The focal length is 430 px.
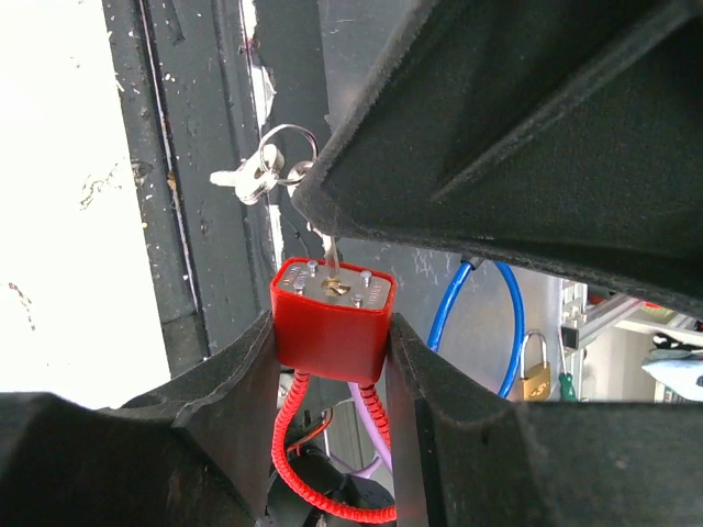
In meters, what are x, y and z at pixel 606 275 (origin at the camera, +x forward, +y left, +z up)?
(0.068, -0.040, -0.001)

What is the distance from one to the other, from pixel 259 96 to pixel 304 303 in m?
0.237

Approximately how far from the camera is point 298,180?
4.03 inches

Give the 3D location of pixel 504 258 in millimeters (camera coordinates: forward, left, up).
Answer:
(79, -28, 2)

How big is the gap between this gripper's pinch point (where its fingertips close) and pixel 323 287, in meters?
0.036

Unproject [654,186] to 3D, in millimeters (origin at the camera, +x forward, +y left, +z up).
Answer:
(63, -44, 12)

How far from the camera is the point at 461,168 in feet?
0.247

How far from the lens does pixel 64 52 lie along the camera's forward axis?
23.3cm

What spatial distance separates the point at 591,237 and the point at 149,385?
289 mm

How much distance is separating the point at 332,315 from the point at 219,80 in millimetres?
239

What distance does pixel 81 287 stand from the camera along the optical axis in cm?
25.4

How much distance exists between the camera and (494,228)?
80 millimetres

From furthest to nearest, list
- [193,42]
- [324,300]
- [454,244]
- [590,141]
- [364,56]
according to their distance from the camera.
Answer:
[364,56] > [193,42] > [324,300] > [454,244] > [590,141]

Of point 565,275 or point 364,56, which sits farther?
point 364,56

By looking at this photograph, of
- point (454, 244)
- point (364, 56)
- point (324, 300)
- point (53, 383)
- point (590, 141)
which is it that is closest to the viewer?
point (590, 141)

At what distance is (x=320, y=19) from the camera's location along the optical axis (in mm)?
323

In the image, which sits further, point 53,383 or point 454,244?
point 53,383

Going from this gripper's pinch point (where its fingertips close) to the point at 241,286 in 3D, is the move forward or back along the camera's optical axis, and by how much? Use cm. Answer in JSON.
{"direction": "forward", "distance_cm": 16.9}

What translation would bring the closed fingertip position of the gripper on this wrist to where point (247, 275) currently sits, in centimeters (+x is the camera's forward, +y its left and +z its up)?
(17.0, 7.3, 1.4)

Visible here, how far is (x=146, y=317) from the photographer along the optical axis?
0.912 feet

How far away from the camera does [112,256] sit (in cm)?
26.2

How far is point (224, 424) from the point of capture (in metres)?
0.074

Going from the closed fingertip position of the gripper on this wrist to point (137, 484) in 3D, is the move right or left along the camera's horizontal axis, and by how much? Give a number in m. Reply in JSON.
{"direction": "left", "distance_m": 0.020}

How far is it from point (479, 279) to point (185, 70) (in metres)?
0.360

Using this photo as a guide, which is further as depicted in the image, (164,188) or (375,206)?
(164,188)

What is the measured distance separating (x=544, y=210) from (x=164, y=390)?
0.251 feet

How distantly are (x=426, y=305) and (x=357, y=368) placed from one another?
1.078 feet
